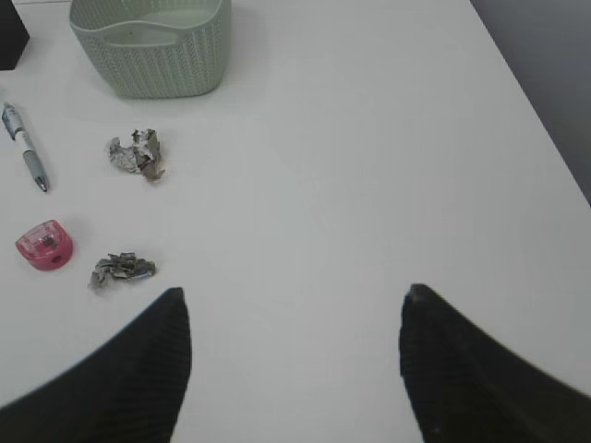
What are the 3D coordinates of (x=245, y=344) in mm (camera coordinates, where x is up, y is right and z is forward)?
(-105, -39, 341)

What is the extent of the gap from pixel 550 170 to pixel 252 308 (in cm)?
31.5

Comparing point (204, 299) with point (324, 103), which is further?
point (324, 103)

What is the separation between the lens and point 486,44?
0.564m

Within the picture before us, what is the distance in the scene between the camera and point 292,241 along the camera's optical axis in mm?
395

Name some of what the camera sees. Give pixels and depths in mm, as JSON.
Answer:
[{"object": "basket", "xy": [152, 47], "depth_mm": 439}]

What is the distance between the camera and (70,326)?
0.351 meters

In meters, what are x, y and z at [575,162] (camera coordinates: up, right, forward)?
(0.049, 0.328, 0.539)

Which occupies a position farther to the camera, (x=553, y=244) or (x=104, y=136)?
(x=104, y=136)

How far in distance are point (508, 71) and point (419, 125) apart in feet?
0.483

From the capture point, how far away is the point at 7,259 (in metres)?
0.386

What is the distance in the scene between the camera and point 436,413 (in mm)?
94

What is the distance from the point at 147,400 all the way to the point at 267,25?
22.69 inches

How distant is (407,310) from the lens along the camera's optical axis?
0.358 feet

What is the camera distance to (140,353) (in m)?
0.083

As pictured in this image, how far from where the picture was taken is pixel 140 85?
48.4 cm

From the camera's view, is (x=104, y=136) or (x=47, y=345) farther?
(x=104, y=136)

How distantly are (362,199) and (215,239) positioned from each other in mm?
139
